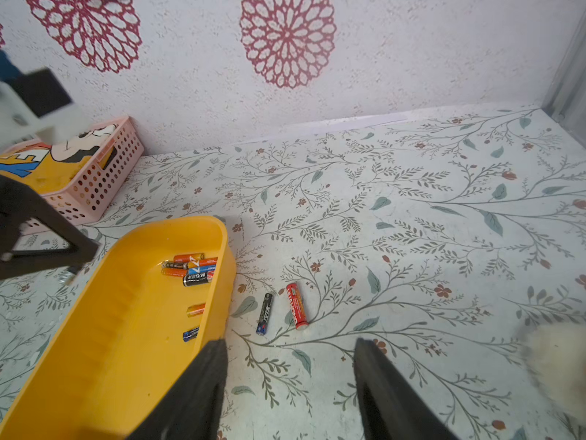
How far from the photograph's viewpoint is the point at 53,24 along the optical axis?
45.2cm

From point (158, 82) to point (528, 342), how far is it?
67.7 centimetres

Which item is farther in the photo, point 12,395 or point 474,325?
point 12,395

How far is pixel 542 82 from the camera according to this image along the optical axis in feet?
1.423

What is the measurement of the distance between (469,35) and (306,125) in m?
0.305

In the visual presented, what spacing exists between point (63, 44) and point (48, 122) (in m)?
0.481

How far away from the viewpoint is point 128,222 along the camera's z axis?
451 mm

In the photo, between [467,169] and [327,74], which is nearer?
[467,169]

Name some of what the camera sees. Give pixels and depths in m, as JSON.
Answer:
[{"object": "black battery", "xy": [264, 314], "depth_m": 0.276}, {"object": "red battery", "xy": [296, 304], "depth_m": 0.272}]

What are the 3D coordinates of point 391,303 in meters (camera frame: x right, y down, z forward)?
(0.105, 0.082, 0.266)

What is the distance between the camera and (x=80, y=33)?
1.507 feet

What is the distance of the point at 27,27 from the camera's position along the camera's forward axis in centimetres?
45.9

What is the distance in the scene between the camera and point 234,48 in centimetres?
45.5

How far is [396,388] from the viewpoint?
71mm

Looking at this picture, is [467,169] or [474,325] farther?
[467,169]

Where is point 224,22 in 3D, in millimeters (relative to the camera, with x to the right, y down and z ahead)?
(-123, -327, 429)

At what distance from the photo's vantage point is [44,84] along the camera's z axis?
0.580 ft
